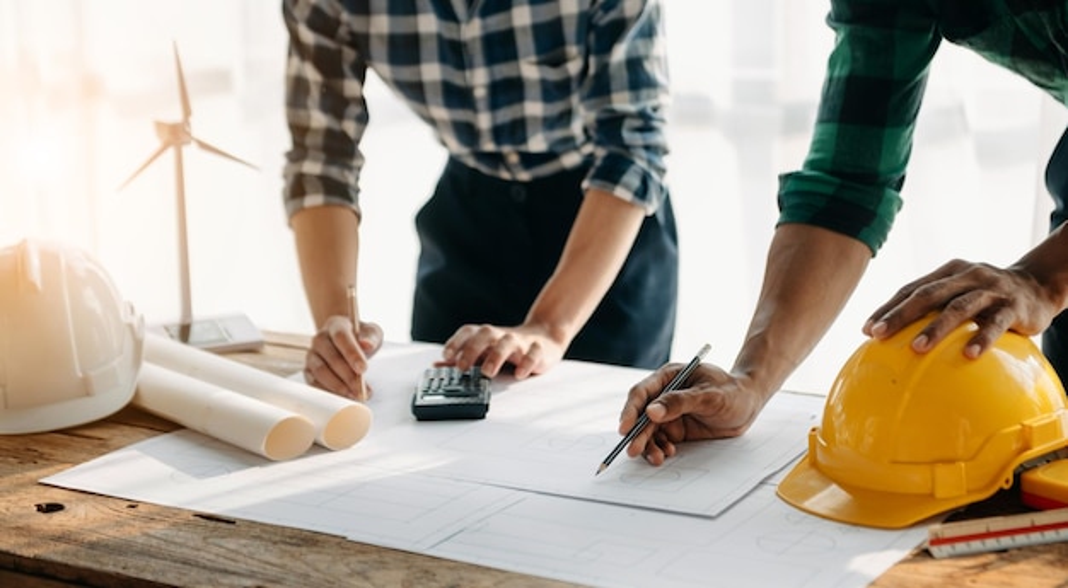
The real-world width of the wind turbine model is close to 0.14 m.
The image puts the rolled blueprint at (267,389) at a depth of 2.40 m.
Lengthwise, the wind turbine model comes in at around 0.41 m.
